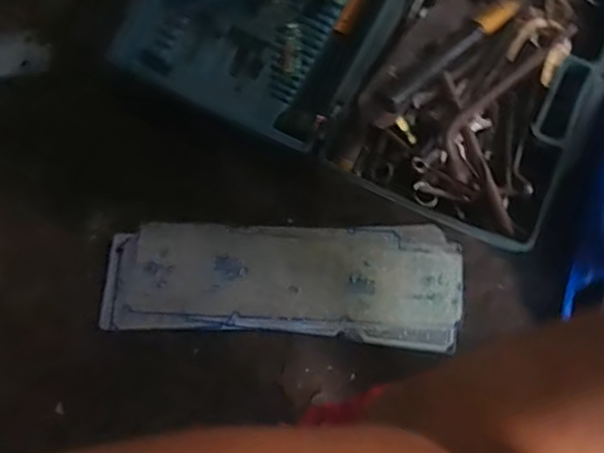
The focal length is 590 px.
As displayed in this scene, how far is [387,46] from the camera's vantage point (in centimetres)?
77.1

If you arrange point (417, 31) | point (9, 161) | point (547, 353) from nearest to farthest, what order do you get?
point (547, 353) < point (417, 31) < point (9, 161)

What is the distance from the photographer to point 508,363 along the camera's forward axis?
0.317 m

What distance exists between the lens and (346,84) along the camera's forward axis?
759 millimetres

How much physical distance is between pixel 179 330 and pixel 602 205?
53.6 cm

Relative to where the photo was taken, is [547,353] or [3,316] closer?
[547,353]

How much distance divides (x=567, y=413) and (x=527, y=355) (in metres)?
0.040

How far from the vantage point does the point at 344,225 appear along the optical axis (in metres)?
0.784

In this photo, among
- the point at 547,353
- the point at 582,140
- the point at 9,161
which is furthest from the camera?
the point at 9,161

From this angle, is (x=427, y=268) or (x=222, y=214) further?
(x=222, y=214)

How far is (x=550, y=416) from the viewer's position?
11.10 inches

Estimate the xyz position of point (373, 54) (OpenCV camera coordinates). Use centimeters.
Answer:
(9.5, -22.4, 76.0)

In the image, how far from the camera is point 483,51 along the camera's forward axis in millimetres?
771

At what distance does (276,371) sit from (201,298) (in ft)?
0.444

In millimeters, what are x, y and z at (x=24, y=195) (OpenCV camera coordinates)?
(-374, -43, 870)

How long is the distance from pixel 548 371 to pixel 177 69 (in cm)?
65.4

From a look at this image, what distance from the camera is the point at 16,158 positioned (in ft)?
2.891

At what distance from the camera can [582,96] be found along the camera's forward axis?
0.723 m

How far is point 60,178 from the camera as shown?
2.869ft

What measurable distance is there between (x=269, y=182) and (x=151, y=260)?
0.183 meters

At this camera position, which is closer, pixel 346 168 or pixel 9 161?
pixel 346 168

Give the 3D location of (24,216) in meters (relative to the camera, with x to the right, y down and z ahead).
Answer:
(-0.367, -0.015, 0.858)

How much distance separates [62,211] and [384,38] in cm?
49.5
